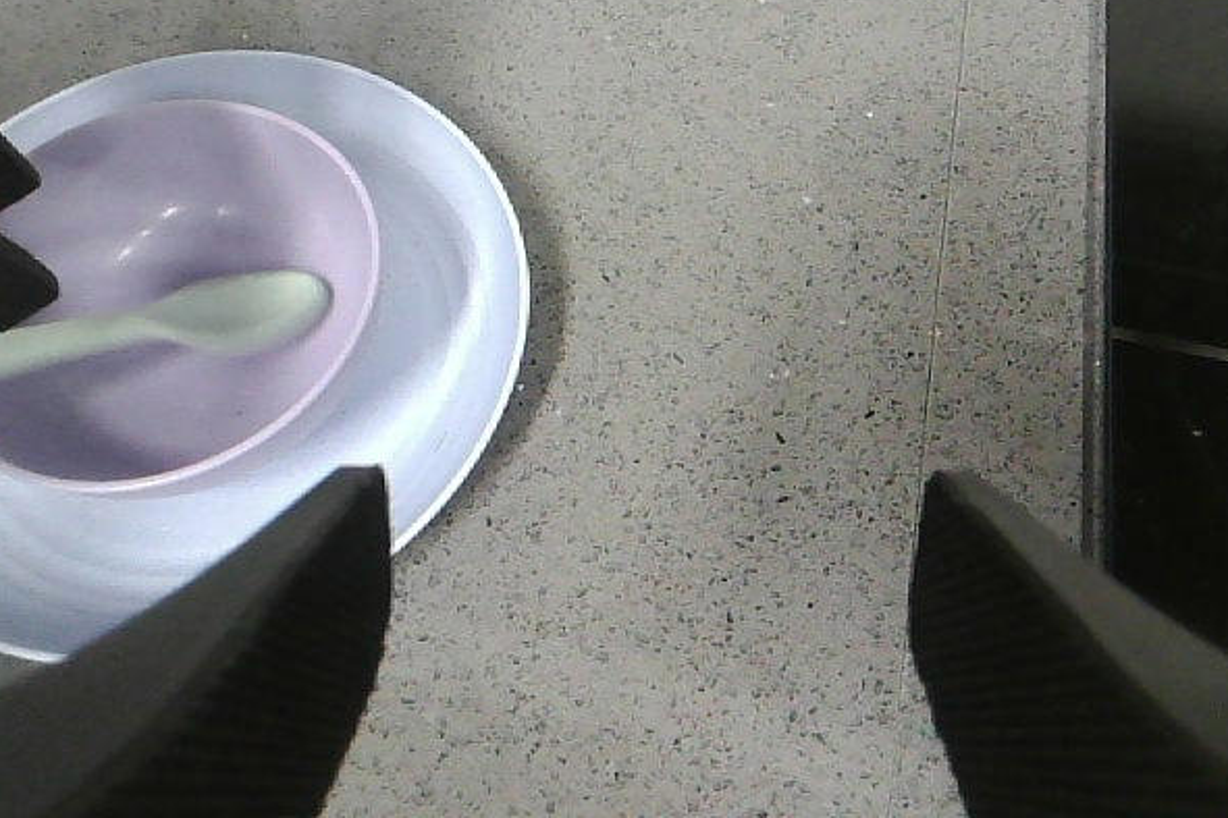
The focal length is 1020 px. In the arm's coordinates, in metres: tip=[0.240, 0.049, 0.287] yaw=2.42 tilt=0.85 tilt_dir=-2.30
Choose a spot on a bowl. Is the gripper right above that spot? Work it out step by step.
Bowl: pixel (165, 196)
Going straight down, the gripper lands at: (639, 706)
Gap right in the picture ≈ -0.170 m
Gap up in the picture ≈ 0.162 m
Picture right, in the arm's axes = (cos(yaw), sin(yaw)) = (cos(2.42), sin(2.42)) = (-0.751, 0.661)
Picture up, in the arm's axes = (-sin(yaw), cos(yaw)) = (-0.661, -0.751)
Move = gap right × picture right + gap up × picture up = -0.170 × (-0.751, 0.661) + 0.162 × (-0.661, -0.751) = (0.021, -0.234) m
Target = tip + move = (0.240, 0.049) + (0.021, -0.234) = (0.261, -0.185) m
Distance to move = √(0.021² + (-0.234)²) = 0.235 m
Lined up (within 0.02 m)? 0.235 ≥ 0.02, so no
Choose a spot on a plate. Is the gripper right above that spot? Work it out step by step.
Plate: pixel (414, 403)
Going straight down, the gripper lands at: (639, 706)
Gap right in the picture ≈ -0.076 m
Gap up in the picture ≈ 0.091 m
Picture right, in the arm's axes = (cos(yaw), sin(yaw)) = (cos(2.42), sin(2.42)) = (-0.751, 0.661)
Picture up, in the arm's axes = (-sin(yaw), cos(yaw)) = (-0.661, -0.751)
Move = gap right × picture right + gap up × picture up = -0.076 × (-0.751, 0.661) + 0.091 × (-0.661, -0.751) = (-0.003, -0.119) m
Target = tip + move = (0.240, 0.049) + (-0.003, -0.119) = (0.237, -0.070) m
Distance to move = √((-0.003)² + (-0.119)²) = 0.119 m
Lined up (within 0.02 m)? 0.119 ≥ 0.02, so no
